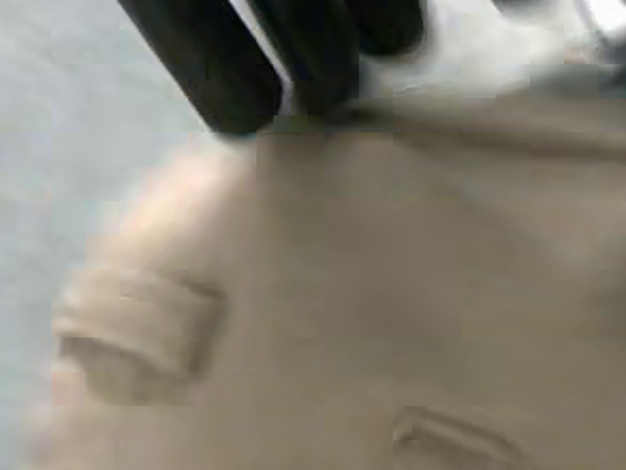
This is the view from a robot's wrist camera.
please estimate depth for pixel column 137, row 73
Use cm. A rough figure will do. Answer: Around 91cm.
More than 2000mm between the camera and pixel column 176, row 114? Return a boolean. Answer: false
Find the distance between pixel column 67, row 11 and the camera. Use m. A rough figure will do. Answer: 0.86m, roughly.
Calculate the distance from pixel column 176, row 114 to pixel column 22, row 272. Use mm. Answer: Approximately 272mm.
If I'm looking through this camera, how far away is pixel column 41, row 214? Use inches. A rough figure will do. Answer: That's 30in.
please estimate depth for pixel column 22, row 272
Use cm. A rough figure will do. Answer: The depth is 74cm.
